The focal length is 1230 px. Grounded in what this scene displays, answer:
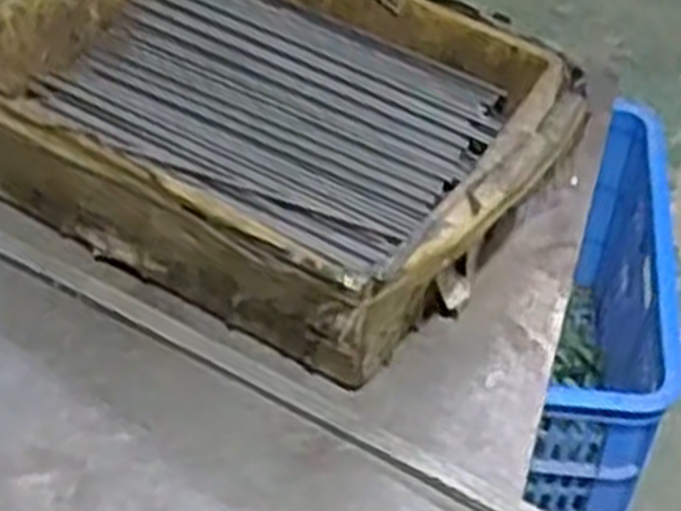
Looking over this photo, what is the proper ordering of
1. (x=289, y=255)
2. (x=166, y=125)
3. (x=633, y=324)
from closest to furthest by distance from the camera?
(x=289, y=255) → (x=166, y=125) → (x=633, y=324)

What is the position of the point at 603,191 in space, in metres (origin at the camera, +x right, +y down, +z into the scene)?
(0.296, -0.072, 1.359)

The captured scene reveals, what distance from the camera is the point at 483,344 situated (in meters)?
0.541

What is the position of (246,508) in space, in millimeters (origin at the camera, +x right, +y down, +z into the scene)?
(-36, 98, 485)

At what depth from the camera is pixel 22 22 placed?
0.582m

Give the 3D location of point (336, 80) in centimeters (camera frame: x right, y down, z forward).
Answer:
(-0.2, -8.4, 58.6)

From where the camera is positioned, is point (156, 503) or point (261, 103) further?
point (261, 103)

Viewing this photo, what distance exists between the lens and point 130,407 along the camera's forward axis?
1.684 feet

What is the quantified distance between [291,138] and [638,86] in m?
1.260

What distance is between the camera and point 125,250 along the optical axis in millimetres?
551

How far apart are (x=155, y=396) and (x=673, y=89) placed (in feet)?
4.441

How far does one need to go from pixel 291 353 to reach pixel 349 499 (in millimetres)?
73

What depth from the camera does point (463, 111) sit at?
0.569 m

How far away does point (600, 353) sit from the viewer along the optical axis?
52.76 inches

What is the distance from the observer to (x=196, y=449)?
0.502 meters

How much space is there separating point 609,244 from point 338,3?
2.669 ft

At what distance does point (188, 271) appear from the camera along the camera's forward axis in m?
0.531

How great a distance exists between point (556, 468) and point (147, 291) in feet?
2.163

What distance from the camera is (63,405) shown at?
0.513m

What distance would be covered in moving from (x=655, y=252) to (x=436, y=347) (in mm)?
671

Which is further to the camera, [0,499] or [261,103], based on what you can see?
[261,103]

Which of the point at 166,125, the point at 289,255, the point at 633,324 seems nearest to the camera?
the point at 289,255

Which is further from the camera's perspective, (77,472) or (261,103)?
(261,103)
